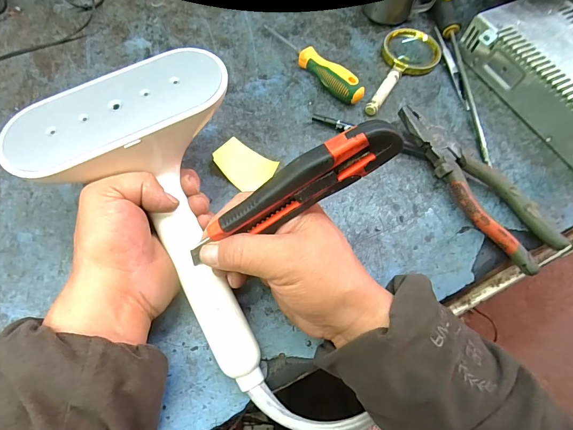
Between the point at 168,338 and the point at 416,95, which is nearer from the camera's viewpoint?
the point at 168,338

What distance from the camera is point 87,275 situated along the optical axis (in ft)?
0.718

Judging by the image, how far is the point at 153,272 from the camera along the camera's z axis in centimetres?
24.5

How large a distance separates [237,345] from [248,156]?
18.0 cm

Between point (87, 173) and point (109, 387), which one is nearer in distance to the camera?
point (109, 387)

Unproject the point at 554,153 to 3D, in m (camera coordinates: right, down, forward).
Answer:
(0.289, -0.066, 0.411)

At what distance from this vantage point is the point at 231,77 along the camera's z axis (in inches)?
16.09

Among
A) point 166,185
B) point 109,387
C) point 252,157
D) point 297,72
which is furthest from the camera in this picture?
point 297,72

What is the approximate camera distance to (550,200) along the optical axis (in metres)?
0.383

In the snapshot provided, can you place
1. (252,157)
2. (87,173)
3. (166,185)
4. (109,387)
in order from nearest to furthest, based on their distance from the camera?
(109,387) → (87,173) → (166,185) → (252,157)

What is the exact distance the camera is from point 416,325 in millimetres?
235

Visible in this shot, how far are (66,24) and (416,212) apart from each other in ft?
1.534

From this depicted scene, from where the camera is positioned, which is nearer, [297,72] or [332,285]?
[332,285]

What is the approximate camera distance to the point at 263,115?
39.0cm

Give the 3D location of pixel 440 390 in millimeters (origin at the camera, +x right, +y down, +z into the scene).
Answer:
(95, 110, 231)

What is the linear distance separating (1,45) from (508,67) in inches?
23.15

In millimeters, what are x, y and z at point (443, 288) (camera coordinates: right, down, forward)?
(140, 66, 332)

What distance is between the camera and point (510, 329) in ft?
3.735

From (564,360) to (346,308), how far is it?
4.185 feet

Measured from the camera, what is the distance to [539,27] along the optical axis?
0.423m

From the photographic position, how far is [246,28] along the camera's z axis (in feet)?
1.467

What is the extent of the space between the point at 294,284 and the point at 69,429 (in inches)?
6.05

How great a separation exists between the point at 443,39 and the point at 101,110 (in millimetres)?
420
